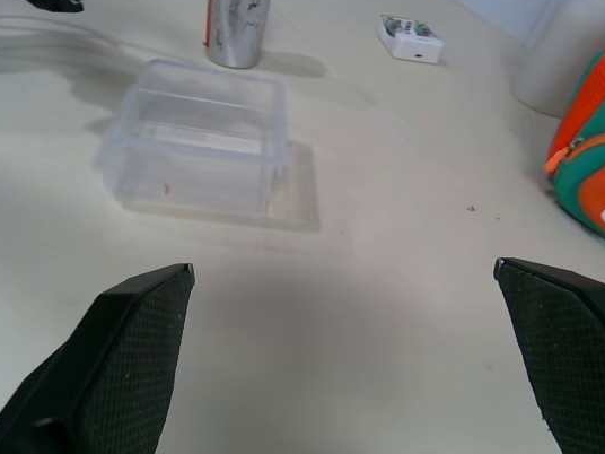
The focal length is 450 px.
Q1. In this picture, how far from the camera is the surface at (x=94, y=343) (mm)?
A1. 64 millimetres.

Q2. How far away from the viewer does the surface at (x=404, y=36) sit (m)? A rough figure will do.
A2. 0.53 metres.

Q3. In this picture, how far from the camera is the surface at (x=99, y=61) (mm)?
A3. 381 millimetres.

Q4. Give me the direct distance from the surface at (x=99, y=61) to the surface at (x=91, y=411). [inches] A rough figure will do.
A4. 15 inches.

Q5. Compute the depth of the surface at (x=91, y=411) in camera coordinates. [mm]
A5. 58 millimetres.

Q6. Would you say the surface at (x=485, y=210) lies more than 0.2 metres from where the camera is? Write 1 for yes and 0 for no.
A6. 1

